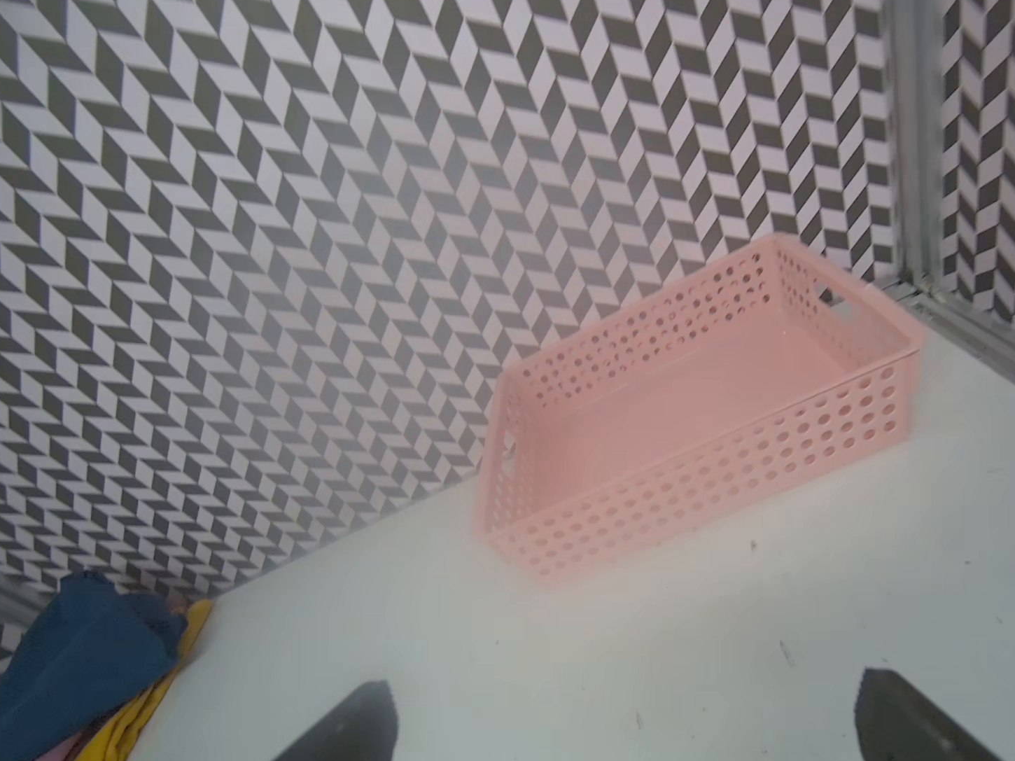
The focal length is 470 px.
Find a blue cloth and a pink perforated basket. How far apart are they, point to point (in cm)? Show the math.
Blue cloth: pixel (96, 647), depth ≈ 51.5 cm
Pink perforated basket: pixel (740, 382), depth ≈ 45.4 cm
Difference in the image plane ≈ 73.5 cm
Depth difference = 51.5 - 45.4 = 6.1 cm
Total distance = sqrt(difference in the image plane^2 + depth difference^2) = sqrt(73.5^2 + 6.1^2) = 73.8 cm
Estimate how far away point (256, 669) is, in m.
0.44
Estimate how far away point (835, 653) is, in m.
0.27
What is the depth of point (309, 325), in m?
0.49
